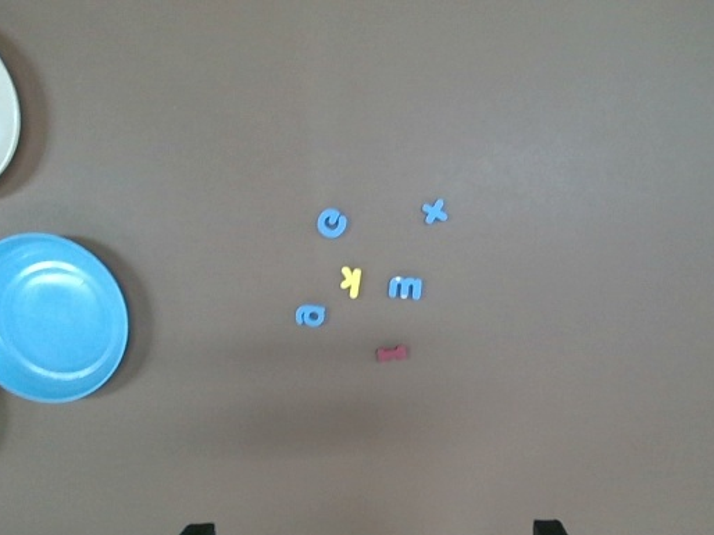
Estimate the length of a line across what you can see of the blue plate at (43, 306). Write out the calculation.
Physical size: about 19.8 cm
Edge pixels: (45, 234), (45, 400)
Size in pixels = 400 - 234 = 166 px
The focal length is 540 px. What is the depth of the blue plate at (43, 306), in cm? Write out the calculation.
Depth = focal length * physical size / size in pixels = 540 * 19.8 / 166 = 64.4 cm
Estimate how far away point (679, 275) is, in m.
0.613
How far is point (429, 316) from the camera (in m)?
0.630
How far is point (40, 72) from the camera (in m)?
0.595
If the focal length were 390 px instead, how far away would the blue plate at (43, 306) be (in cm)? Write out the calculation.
Depth = focal length * physical size / size in pixels = 390 * 19.8 / 166 = 46.5 cm
